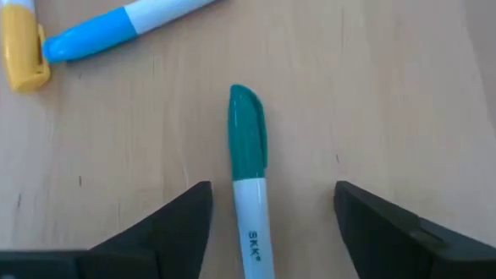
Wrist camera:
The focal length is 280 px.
> If the arm picks up objects in order from the right of the image to the left, which does it grab first, the green-capped white marker at <249, 169> or the blue-capped marker at <117, 30>?
The green-capped white marker.
> Between the claim that the green-capped white marker at <249, 169> is further left than the blue-capped marker at <117, 30> and the claim that the blue-capped marker at <117, 30> is further left than the green-capped white marker at <249, 169>, which is mistaken, the second claim or the first claim?
The first claim.
> In the camera image, does the yellow cap at <19, 46> fail to be on the gripper's right?
Yes.
